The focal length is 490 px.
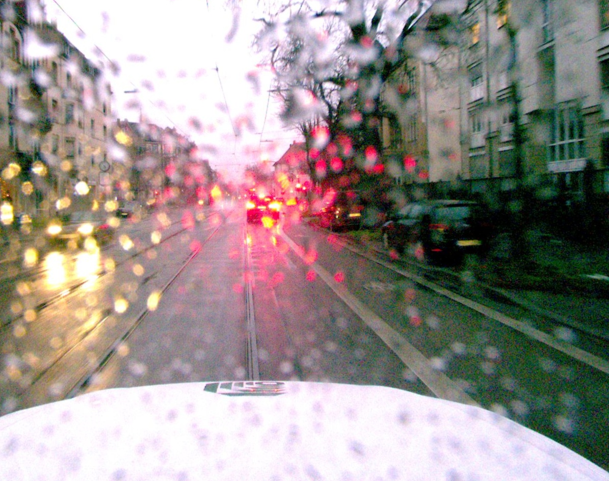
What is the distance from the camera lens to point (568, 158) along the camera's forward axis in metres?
25.2

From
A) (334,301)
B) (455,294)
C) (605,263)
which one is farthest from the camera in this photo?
(605,263)

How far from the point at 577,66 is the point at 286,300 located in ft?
70.3

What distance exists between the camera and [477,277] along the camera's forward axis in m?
9.51

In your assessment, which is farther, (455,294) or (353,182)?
(353,182)

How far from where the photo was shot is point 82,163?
45829mm

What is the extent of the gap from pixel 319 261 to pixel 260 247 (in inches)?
143

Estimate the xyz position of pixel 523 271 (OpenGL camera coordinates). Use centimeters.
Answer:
(371, -49, -935)

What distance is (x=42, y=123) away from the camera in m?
36.6

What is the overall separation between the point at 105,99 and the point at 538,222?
180ft

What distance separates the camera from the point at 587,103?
22.7 m

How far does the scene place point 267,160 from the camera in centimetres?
5944

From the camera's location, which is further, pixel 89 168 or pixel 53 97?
pixel 89 168

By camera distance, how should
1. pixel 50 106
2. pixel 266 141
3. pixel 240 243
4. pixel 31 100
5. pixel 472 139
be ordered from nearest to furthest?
pixel 240 243 < pixel 472 139 < pixel 31 100 < pixel 50 106 < pixel 266 141

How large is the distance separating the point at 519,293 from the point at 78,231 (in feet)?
44.3

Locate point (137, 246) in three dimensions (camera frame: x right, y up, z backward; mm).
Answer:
(-5580, -217, -15706)

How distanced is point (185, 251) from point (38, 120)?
32102mm

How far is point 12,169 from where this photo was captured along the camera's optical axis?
33.4 m

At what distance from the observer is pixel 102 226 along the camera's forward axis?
16428 millimetres

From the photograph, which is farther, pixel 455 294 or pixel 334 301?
pixel 455 294

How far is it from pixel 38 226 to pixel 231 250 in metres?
17.9

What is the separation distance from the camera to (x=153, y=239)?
1805cm

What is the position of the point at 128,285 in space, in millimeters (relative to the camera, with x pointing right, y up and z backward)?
(-3215, -791, -8628)
